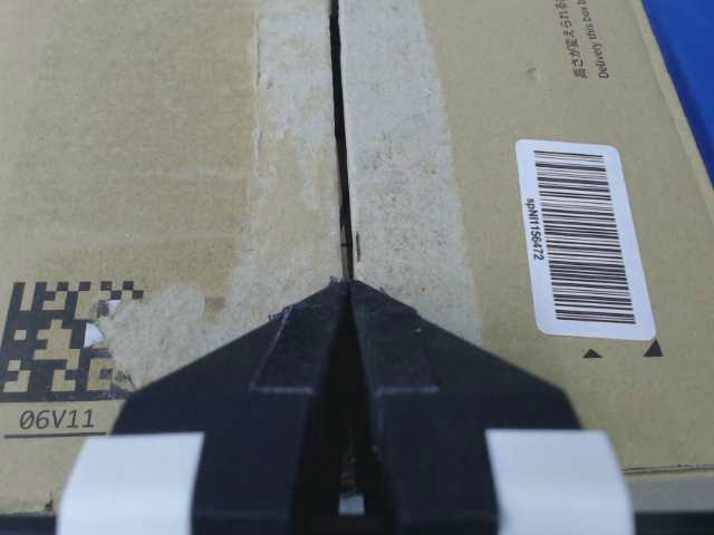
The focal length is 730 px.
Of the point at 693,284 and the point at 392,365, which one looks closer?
the point at 392,365

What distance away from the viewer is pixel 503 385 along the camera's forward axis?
3.85 inches

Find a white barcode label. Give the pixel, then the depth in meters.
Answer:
(582, 235), 0.187 meters

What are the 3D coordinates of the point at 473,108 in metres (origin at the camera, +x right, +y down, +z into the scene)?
(0.035, -0.048, 0.206)

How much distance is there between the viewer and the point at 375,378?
10.1 centimetres

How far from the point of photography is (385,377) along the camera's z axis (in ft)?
0.34

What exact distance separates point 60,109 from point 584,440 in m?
0.17

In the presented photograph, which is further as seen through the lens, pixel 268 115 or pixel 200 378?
pixel 268 115

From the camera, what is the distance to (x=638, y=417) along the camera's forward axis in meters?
0.17

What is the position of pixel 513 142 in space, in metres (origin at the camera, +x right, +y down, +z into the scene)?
(0.045, -0.038, 0.201)

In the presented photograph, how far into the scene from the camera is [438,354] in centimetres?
11.0

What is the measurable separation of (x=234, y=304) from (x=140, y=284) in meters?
0.02

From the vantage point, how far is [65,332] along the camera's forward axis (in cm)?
16.8

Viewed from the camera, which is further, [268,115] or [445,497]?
[268,115]

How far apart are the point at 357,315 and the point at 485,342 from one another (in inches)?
1.85

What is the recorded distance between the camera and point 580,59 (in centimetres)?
21.9

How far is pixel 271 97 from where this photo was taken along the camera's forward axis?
205 mm

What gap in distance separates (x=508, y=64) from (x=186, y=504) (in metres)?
0.18
